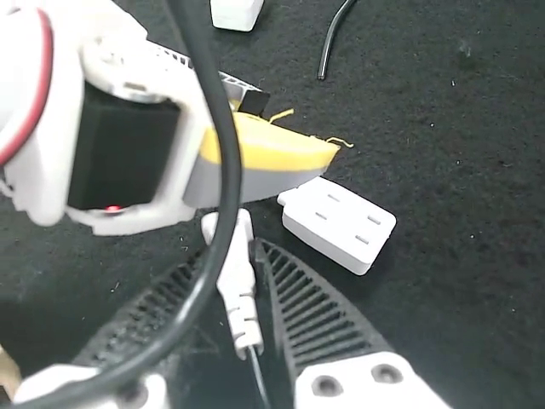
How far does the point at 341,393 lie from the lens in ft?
0.240

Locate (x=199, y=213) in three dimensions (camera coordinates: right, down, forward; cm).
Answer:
(-3.6, 0.8, 20.5)

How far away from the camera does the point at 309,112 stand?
9.44 inches

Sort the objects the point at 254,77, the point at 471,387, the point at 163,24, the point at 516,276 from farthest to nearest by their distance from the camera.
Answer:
the point at 163,24
the point at 254,77
the point at 516,276
the point at 471,387

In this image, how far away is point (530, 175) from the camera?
208mm

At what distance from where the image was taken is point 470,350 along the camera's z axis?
0.540 feet

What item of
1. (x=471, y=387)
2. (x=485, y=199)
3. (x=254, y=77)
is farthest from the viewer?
(x=254, y=77)

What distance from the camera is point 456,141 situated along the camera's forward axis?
222mm

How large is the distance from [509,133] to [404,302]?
0.124 m

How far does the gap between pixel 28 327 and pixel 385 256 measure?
17.1cm

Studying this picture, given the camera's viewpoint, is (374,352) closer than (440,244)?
Yes

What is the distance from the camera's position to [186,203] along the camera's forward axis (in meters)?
0.114

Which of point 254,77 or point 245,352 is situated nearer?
point 245,352

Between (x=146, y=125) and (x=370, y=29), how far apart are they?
235mm

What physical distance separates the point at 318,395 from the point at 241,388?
9.1 centimetres

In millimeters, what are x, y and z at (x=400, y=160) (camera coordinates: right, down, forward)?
(74, -21, 217)

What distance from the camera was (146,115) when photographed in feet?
0.310

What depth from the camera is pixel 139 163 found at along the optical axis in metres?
0.101

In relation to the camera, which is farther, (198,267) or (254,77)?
(254,77)

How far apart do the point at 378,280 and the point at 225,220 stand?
0.387 feet

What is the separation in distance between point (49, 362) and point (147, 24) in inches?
9.35

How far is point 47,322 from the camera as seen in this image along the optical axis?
0.589ft

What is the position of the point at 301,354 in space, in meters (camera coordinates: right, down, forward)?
(0.007, 0.034, 0.083)
